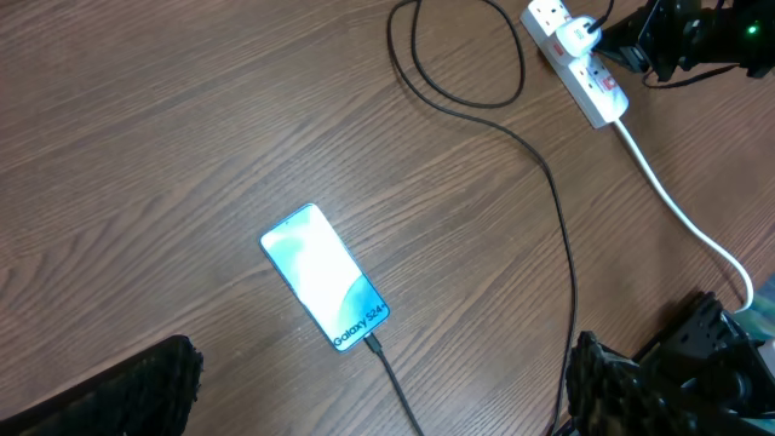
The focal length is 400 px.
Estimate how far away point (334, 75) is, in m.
0.493
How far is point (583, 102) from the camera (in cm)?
57.0
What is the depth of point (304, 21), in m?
0.495
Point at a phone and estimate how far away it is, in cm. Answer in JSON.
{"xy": [303, 246], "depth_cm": 44.3}
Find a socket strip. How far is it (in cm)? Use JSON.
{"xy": [587, 79], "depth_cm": 55.9}
